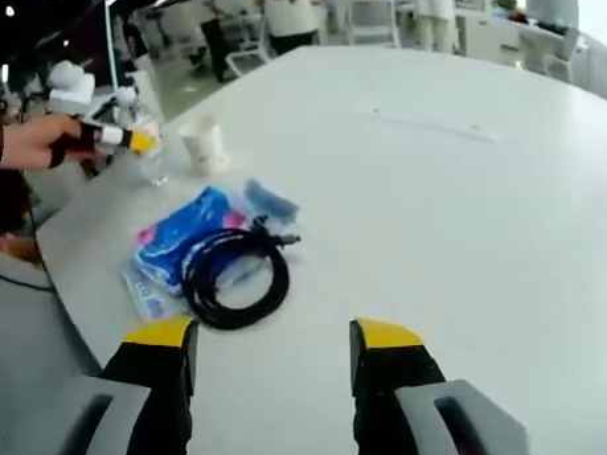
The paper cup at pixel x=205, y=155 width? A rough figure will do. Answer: 5 cm.
